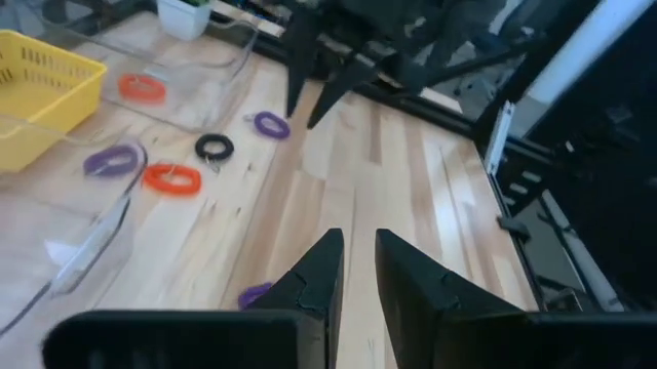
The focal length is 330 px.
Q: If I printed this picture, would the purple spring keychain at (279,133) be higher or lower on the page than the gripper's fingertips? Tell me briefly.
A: In the picture, the purple spring keychain at (279,133) appears higher than the gripper's fingertips.
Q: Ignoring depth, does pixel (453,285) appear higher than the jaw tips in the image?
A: Nope.
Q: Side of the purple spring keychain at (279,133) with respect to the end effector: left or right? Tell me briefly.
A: Left for the purple spring keychain at (279,133).
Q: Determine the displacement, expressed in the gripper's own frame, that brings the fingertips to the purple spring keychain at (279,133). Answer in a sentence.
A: It's 90 millimetres to the left, 41 millimetres down and 412 millimetres forward in the gripper's frame.
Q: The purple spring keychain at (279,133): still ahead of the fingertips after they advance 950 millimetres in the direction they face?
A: Nope
